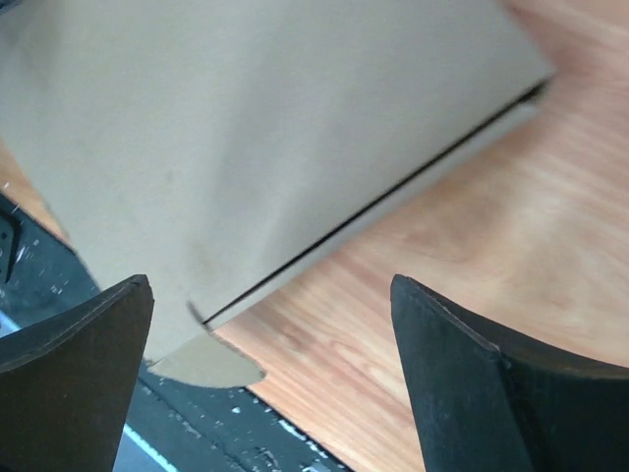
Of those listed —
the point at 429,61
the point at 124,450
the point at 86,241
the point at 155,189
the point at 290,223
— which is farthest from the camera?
the point at 124,450

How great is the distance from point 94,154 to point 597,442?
23.7cm

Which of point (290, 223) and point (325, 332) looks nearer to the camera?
point (290, 223)

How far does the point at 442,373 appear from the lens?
0.344ft

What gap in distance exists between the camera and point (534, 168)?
0.672 feet

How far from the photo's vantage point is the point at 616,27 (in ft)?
0.597

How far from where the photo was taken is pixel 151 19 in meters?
0.188

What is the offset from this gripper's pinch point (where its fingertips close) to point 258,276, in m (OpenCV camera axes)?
(-0.006, 0.003, 0.054)

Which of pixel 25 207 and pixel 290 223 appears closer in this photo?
pixel 290 223

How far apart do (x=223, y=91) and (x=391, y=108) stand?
0.245ft

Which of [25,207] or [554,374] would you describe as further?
[25,207]

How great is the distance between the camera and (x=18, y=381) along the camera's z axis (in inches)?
2.62

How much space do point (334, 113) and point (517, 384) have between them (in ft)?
0.413

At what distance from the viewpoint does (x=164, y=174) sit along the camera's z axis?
0.208 m

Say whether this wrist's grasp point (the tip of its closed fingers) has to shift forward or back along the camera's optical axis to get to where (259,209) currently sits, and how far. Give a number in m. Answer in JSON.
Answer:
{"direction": "forward", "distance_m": 0.046}

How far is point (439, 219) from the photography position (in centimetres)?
22.5

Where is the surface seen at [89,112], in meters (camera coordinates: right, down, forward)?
(-0.121, -0.066, 0.214)

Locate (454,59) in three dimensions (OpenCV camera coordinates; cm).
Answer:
(5.0, -6.3, 15.5)

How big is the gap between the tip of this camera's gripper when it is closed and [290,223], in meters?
0.049

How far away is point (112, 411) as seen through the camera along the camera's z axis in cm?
10.7

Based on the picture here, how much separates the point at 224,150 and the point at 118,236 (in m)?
0.089

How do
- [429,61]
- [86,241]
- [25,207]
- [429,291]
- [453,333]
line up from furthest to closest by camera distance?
[25,207] > [86,241] > [429,61] > [429,291] > [453,333]

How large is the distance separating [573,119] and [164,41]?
18.7cm

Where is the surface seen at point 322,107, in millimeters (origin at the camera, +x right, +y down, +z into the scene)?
(3, -52, 173)

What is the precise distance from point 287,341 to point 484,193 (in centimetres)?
15.0

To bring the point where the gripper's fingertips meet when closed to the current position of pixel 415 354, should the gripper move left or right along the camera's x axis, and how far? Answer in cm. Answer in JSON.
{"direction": "right", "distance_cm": 5.0}

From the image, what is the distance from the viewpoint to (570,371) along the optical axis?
68 mm
